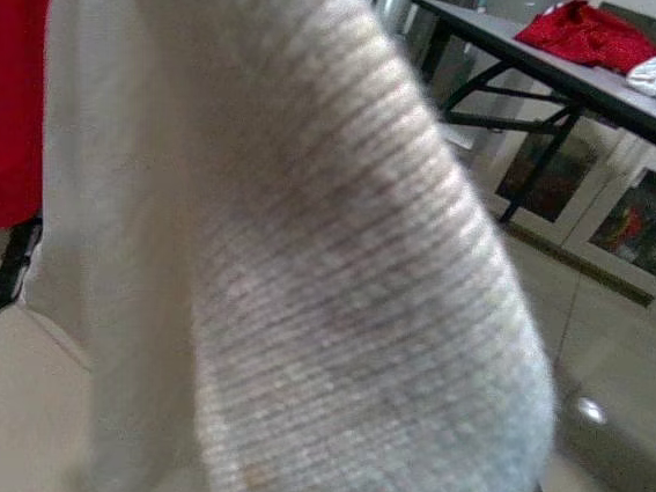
Prompt: Checking: how far is the spot at pixel (x=610, y=48) from my camera right now?
(A) 0.45 m
(B) 0.24 m
(C) 0.84 m
Response: C

Prompt: Depth to the spot at pixel (x=250, y=479), please.
(A) 0.10 m
(B) 0.06 m
(C) 0.16 m
(D) 0.27 m
Response: A

Prompt: What's the 3D distance the spot at pixel (x=412, y=196) to the spot at pixel (x=263, y=302)?
(A) 0.04 m
(B) 0.02 m
Response: A

Prompt: From where this photo was taken, how far away is the spot at pixel (x=263, y=302)?
(A) 0.15 m
(B) 0.42 m
(C) 0.09 m
(D) 0.25 m
Response: C

Prompt: the depth at the spot at pixel (x=412, y=196)?
(A) 0.05 m
(B) 0.02 m
(C) 0.03 m
(D) 0.07 m
Response: D

Prompt: Give me the range from the camera to the spot at pixel (x=429, y=289).
(A) 0.08 m
(B) 0.11 m
(C) 0.25 m
(D) 0.17 m
Response: A

Prompt: How far off is the spot at pixel (x=319, y=452) from whoever took this picture?
(A) 0.14 m
(B) 0.09 m
Response: B

